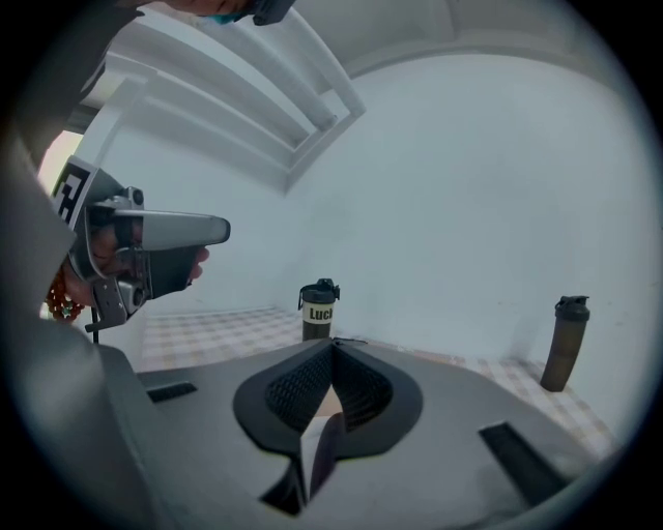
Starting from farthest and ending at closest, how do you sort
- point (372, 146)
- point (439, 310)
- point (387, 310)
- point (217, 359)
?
point (372, 146) > point (387, 310) > point (439, 310) > point (217, 359)

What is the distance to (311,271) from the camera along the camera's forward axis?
0.72 meters

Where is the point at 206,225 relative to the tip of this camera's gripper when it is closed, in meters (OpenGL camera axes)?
(-0.096, 0.085, 0.001)

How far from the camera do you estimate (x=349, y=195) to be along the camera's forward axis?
0.64 m

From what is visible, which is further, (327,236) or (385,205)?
(327,236)

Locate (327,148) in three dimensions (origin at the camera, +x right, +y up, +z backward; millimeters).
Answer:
(-27, 625, -731)

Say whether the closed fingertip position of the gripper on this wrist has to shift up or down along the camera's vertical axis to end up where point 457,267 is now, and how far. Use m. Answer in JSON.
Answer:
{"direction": "up", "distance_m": 0.042}

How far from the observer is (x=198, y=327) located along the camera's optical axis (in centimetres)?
42.4

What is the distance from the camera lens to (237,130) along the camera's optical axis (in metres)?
0.60

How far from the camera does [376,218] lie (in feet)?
1.88

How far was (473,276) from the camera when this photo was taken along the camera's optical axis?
0.38 metres

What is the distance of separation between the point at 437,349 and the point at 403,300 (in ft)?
0.66

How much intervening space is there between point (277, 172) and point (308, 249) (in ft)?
1.73

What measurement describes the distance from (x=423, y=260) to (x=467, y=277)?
0.15m

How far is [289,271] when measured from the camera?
2.635ft

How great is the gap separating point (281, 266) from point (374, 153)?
2.404 feet

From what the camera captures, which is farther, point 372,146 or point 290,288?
point 290,288

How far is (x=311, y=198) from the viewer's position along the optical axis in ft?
2.49

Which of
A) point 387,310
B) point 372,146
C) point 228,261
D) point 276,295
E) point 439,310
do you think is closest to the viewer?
point 439,310

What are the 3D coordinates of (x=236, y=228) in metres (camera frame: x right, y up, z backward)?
(-0.473, 0.176, -0.686)

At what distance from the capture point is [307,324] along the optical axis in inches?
14.80

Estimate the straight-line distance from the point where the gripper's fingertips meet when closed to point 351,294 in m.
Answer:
0.51

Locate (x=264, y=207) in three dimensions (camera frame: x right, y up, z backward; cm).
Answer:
(-37.4, 31.0, -78.9)

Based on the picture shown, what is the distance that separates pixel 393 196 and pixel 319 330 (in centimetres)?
52.8

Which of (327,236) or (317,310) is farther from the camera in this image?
(327,236)

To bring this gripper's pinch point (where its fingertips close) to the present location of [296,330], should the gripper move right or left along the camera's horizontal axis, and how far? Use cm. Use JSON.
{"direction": "left", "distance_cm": 13.2}

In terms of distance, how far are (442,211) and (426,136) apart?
1.159 ft
